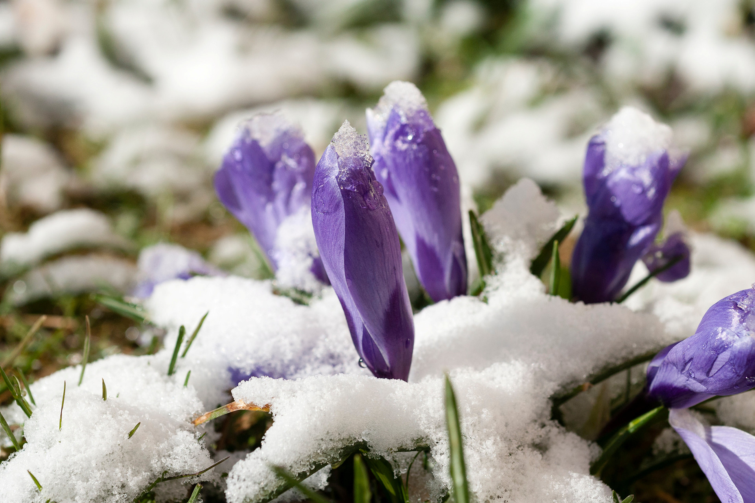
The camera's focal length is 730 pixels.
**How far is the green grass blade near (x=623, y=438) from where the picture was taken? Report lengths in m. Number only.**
0.127

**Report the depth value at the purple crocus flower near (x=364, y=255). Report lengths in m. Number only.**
0.114

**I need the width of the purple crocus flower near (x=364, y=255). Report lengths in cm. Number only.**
1.2

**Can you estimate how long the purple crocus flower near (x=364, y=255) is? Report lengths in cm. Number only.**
3.9

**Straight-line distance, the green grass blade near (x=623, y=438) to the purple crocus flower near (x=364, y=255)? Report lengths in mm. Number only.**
56

